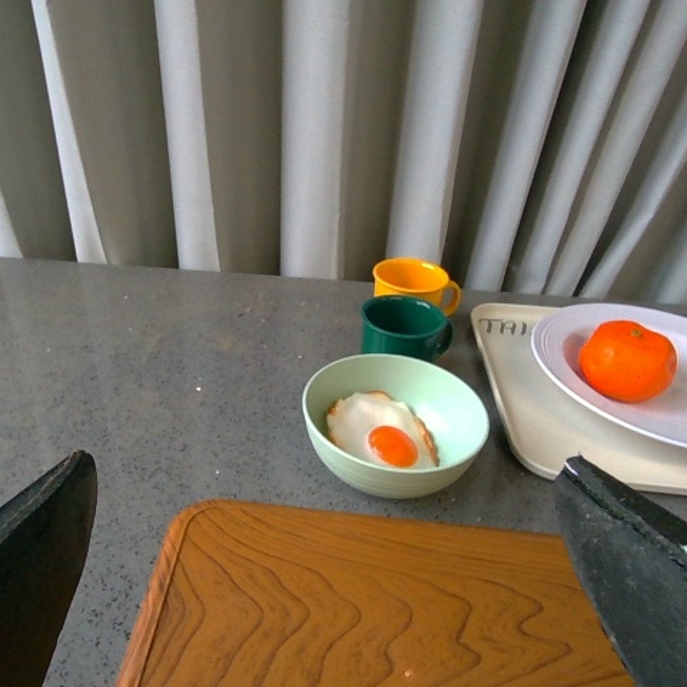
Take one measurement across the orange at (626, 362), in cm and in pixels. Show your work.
Real span: about 6.4 cm
Opposite edges: (611, 396), (643, 328)
Span in pixels = sqrt((643 - 611)^2 + (396 - 328)^2) = 75 px
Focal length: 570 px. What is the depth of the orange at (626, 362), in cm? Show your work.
Depth = focal length * real span / span in pixels = 570 * 6.4 / 75 = 48.6 cm
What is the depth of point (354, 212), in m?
0.666
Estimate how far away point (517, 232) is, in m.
0.681
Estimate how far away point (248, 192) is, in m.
0.686
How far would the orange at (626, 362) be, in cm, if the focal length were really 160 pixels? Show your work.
Depth = focal length * real span / span in pixels = 160 * 6.4 / 75 = 13.7 cm
